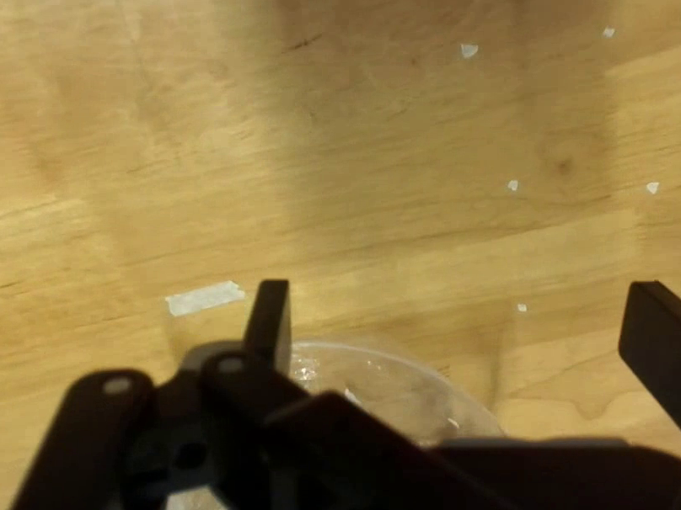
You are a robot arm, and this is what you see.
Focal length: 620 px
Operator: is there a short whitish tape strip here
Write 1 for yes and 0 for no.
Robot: 1
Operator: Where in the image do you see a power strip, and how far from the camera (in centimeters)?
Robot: No power strip in view
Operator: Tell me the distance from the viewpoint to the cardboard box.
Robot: Can't see any cardboard box
